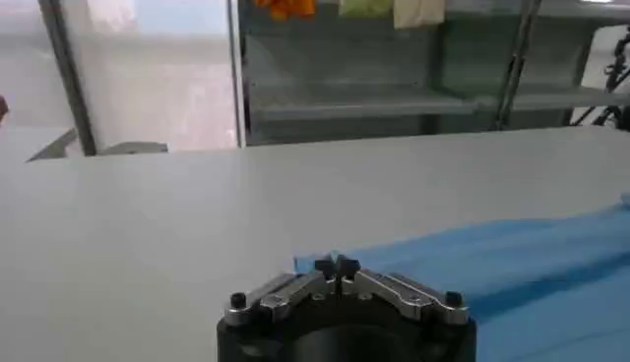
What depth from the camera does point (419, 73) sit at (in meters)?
1.570

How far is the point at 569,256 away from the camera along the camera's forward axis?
0.308 m

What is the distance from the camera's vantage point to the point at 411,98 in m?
1.295

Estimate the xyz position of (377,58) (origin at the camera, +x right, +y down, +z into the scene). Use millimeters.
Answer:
(281, -579, 1480)

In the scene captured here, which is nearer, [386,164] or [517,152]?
[386,164]

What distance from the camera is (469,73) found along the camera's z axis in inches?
62.90

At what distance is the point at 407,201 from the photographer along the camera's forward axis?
408 mm

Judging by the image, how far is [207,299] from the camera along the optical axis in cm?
25.4

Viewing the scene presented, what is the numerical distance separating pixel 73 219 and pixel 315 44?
123.9 centimetres

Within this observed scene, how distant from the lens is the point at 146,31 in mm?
1391

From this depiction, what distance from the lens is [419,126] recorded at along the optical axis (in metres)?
1.648

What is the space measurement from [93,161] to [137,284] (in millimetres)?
317

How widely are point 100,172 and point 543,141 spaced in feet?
2.640

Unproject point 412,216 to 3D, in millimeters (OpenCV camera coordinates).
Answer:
(112, 37, 374)

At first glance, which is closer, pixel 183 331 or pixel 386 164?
pixel 183 331

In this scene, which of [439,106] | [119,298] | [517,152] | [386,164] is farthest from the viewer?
[439,106]

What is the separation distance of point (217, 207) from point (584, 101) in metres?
1.732
